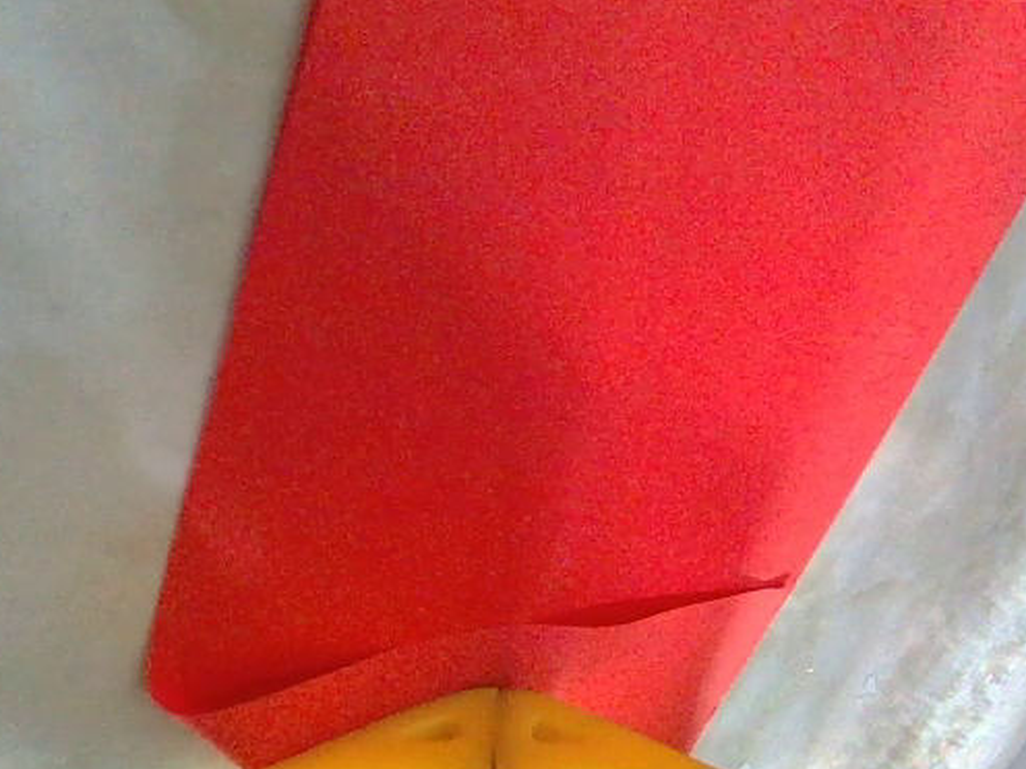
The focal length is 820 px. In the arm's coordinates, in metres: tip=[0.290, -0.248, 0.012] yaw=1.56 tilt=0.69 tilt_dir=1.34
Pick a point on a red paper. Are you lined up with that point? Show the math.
Red paper: at (634, 213)
Spot straight below the gripper: (491, 729)
Offset right in the picture: about 0.014 m
Offset up in the picture: about 0.058 m
Picture right, in the arm's axes = (cos(yaw), sin(yaw)) = (cos(1.56), sin(1.56)) = (0.011, 1.000)
Picture up, in the arm's axes = (-sin(yaw), cos(yaw)) = (-1.000, 0.011)
Move = offset right * picture right + offset up * picture up = 0.014 * (0.011, 1.000) + 0.058 * (-1.000, 0.011) = (-0.058, 0.015) m
Target = tip + move = (0.290, -0.248) + (-0.058, 0.015) = (0.232, -0.233) m
Length of the move = sqrt((-0.058)^2 + 0.015^2) = 0.060 m
Lined up (within 0.02 m)? 0.060 >= 0.02, so no
